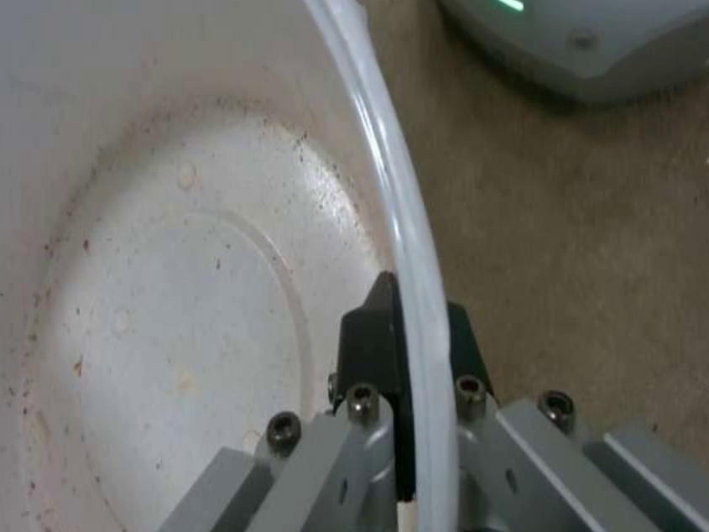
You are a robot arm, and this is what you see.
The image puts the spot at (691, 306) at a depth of 567 mm.
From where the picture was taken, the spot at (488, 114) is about 671 mm away.
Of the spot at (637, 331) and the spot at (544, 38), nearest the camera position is the spot at (544, 38).
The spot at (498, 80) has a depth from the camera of 668 mm.
